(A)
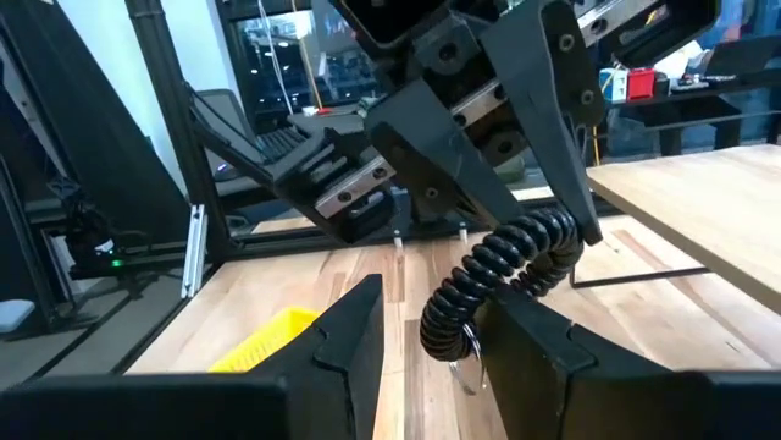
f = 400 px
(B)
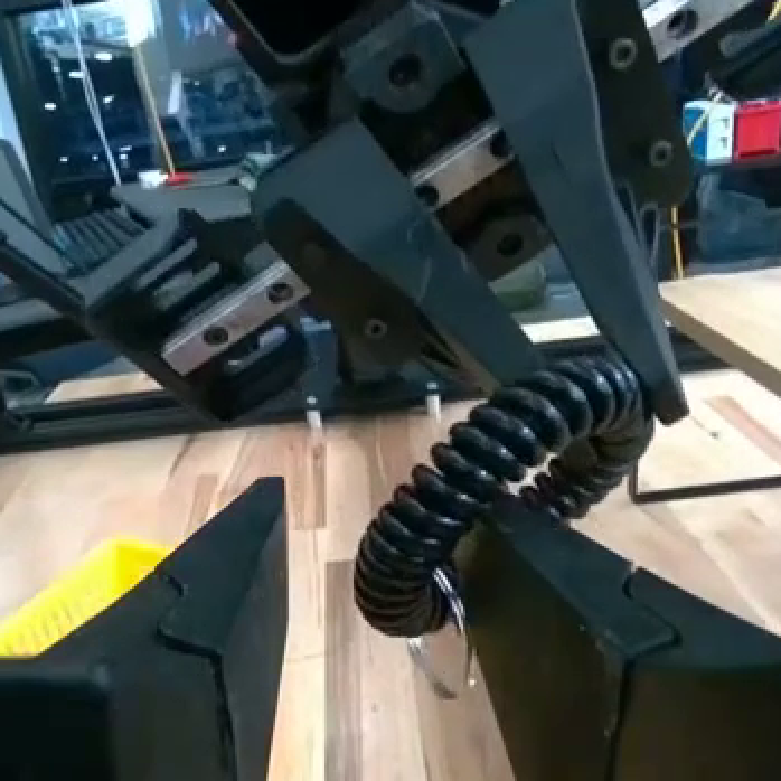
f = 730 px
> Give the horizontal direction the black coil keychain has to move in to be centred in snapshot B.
left
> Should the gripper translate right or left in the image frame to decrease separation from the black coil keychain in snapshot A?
right
